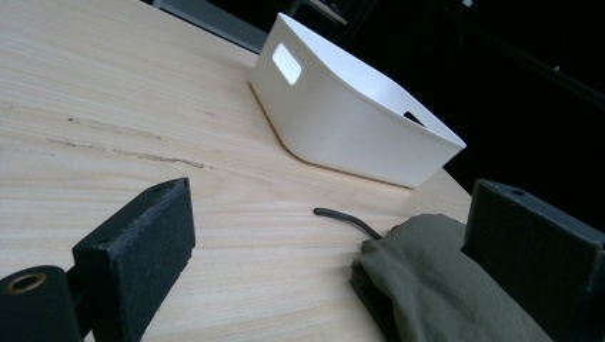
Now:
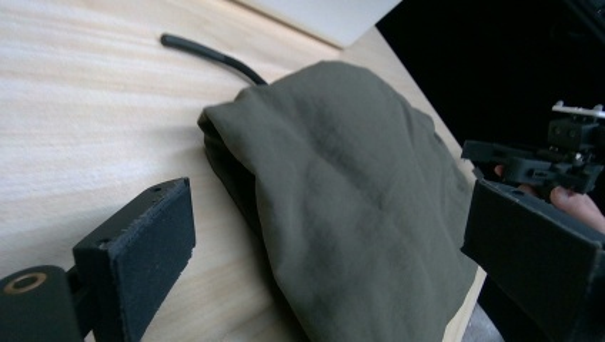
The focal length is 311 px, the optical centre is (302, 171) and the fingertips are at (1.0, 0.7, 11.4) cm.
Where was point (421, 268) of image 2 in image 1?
out of view
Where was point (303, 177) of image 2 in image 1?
[417, 300]
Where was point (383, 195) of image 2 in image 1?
[474, 313]
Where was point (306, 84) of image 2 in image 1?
[408, 236]
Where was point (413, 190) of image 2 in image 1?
[497, 310]
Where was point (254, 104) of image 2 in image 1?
[383, 253]
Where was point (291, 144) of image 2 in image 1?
[406, 278]
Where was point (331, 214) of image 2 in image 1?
[441, 326]
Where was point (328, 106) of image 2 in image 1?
[425, 250]
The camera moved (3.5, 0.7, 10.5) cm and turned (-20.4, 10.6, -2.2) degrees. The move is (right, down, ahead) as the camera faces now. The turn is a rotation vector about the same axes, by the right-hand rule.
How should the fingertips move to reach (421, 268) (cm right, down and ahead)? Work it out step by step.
Same point in image 1: out of view, so can't triangulate
Depth ≈ 14.5 cm
Right of the camera = (x − centre x) × depth ÷ focal length = (421 − 302) × 14.5 ÷ 311 = 5.5 cm
Down from the camera = (y − centre y) × depth ÷ focal length = (268 − 171) × 14.5 ÷ 311 = 4.5 cm
Offset = (right, down, depth) − fingertips = (5.5, 4.5, 14.5) − (1.0, 0.7, 11.4) = (4.5, 3.8, 3.1) cm
Is that point where the fingertips would close? no
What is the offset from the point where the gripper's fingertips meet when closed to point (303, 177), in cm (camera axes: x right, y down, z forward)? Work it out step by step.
Same point in image 1: (417, 300)
Lens distortion: small
Corrected for the turn = (417, 300) rotated by (20.4, -10.6, 2.2) degrees = (346, 182)
Disparity in x = 346 − 303 = 43 px
Pixels from centre = 346 − 302 = 44 px
Depth = (focal length × move right − pixels from centre × move ahead) ÷ disparity = (311 × 3.5 − 44 × 10.5) ÷ 43 = (1088.5 − 462) ÷ 43 = 626.5 ÷ 43 = 14.6 cm
Right of the camera = (x − centre x) × depth ÷ focal length = (303 − 302) × 14.6 ÷ 311 = 0.0 cm
Down from the camera = (y − centre y) × depth ÷ focal length = (177 − 171) × 14.6 ÷ 311 = 0.3 cm
Offset = (right, down, depth) − fingertips = (0.0, 0.3, 14.6) − (1.0, 0.7, 11.4) = (-1.0, -0.4, 3.2) cm
Is that point where the fingertips would close? no
